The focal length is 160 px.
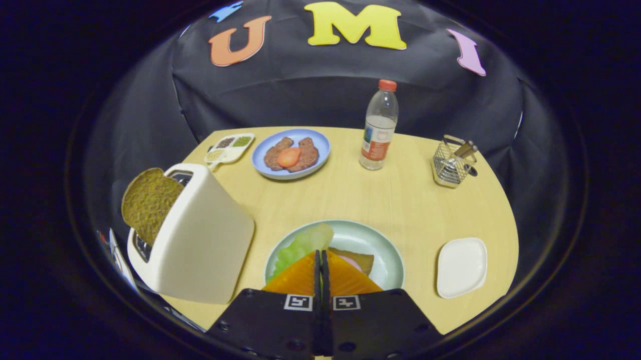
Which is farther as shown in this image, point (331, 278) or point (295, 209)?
point (295, 209)

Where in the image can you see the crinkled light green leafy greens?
(300, 245)

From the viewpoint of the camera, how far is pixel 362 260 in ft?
0.67

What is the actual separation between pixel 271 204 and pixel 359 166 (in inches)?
9.06

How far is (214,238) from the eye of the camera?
6.42 inches

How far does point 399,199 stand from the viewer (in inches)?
12.44

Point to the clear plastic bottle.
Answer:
(379, 127)

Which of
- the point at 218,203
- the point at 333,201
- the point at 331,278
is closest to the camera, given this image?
the point at 331,278

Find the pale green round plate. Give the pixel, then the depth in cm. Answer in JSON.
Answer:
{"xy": [388, 250], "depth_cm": 21.4}

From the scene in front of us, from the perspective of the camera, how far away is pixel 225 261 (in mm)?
177

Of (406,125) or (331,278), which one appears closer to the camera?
(331,278)

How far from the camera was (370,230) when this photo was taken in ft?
0.77

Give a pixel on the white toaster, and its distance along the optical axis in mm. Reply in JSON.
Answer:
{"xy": [200, 240], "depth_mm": 137}

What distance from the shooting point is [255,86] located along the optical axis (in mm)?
498

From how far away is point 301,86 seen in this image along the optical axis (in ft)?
1.68

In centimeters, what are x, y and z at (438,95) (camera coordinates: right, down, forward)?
(45.5, -40.4, 42.4)

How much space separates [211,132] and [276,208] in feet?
2.40

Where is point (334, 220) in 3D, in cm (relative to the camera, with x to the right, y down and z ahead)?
(1.5, 6.9, 25.4)

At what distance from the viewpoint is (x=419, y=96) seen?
458mm

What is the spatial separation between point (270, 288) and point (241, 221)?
18.6 centimetres

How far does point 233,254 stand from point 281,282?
0.17 meters

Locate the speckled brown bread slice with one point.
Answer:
(147, 202)
